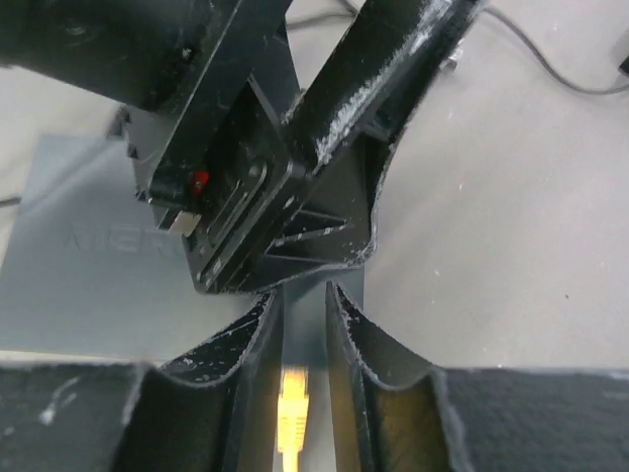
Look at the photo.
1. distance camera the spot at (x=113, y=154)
roughly 18.6 centimeters
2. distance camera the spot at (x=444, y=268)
roughly 21.0 centimeters
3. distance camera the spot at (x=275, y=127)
roughly 9.8 centimeters
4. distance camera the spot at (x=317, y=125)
roughly 9.5 centimeters
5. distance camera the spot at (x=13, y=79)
roughly 22.6 centimeters
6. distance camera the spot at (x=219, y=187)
roughly 11.3 centimeters
